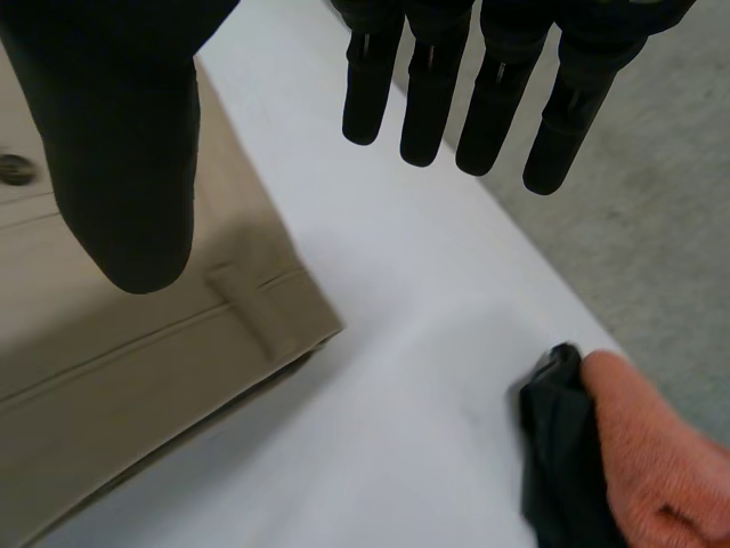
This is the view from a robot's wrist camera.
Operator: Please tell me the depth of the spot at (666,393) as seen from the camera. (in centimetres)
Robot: 76.4 cm.
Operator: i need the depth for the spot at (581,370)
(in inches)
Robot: 16.1 in.
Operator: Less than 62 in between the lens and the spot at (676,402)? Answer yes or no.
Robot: Yes.
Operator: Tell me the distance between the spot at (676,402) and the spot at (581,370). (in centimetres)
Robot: 50.7 cm.
